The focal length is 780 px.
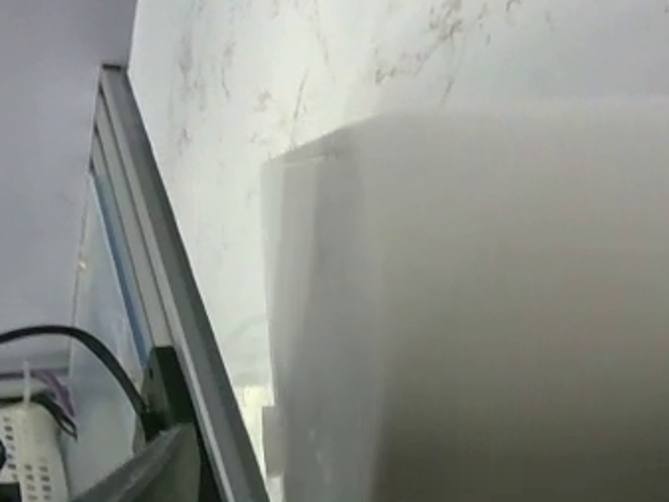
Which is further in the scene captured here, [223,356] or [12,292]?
[12,292]

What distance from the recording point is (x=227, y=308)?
0.998 ft

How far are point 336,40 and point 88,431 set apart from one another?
455mm

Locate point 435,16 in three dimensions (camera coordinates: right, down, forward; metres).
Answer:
(0.022, -0.050, 0.174)

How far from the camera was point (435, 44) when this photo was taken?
174mm

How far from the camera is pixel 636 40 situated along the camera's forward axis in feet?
0.41

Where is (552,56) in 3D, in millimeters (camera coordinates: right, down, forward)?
(39, -34, 141)

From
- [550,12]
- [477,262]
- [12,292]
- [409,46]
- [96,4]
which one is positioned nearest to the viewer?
[477,262]

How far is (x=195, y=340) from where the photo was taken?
34.9 centimetres

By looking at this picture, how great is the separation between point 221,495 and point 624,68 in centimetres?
24.1

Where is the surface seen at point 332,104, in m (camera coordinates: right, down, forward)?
(0.000, -0.040, 0.219)

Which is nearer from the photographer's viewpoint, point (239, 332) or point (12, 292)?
point (239, 332)

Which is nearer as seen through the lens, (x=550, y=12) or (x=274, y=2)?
(x=550, y=12)

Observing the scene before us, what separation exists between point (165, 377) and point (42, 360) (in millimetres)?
344

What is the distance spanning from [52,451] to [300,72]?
512mm

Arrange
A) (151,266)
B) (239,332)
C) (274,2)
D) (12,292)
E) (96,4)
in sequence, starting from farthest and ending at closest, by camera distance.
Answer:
(12,292) → (96,4) → (151,266) → (239,332) → (274,2)

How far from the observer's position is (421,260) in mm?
48

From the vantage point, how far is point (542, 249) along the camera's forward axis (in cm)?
4.9

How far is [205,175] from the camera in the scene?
323 millimetres

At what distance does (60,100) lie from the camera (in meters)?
0.52

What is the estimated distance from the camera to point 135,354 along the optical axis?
0.45 meters

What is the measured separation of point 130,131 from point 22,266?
200 millimetres

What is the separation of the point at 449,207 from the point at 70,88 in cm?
50.6
